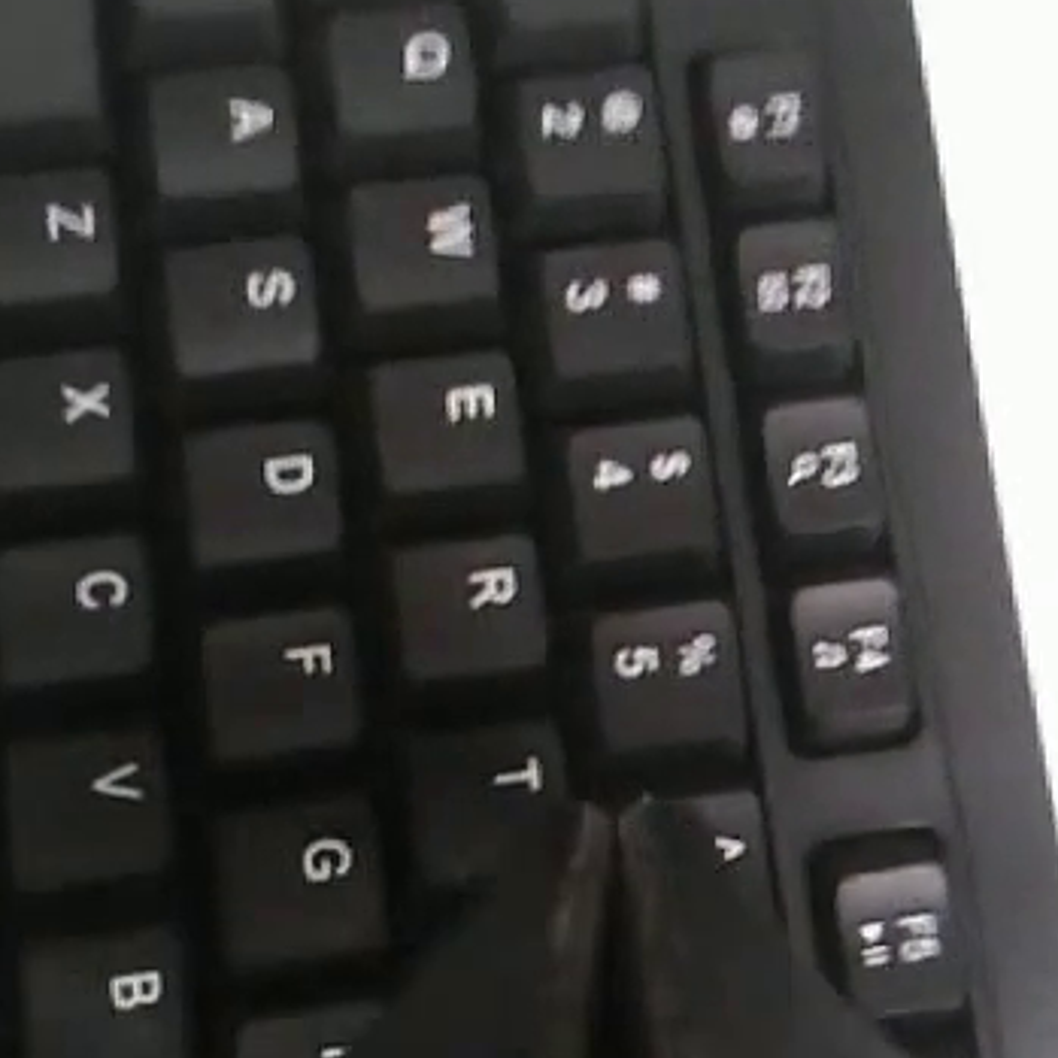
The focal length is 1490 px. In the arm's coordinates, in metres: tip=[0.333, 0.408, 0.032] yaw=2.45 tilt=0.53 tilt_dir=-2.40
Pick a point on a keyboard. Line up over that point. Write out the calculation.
Keyboard: pixel (341, 386)
Going straight down, the gripper lands at: (580, 961)
Gap right in the picture ≈ -0.026 m
Gap up in the picture ≈ 0.056 m
Picture right, in the arm's axes = (cos(yaw), sin(yaw)) = (cos(2.45), sin(2.45)) = (-0.770, 0.638)
Picture up, in the arm's axes = (-sin(yaw), cos(yaw)) = (-0.638, -0.770)
Move = gap right · picture right + gap up · picture up = -0.026 · (-0.770, 0.638) + 0.056 · (-0.638, -0.770) = (-0.016, -0.060) m
Goal = tip + move = (0.333, 0.408) + (-0.016, -0.060) = (0.317, 0.348) m
Length of the move = √((-0.016)² + (-0.060)²) = 0.062 m
Lined up already (within 0.02 m)? 0.062 ≥ 0.02, so no
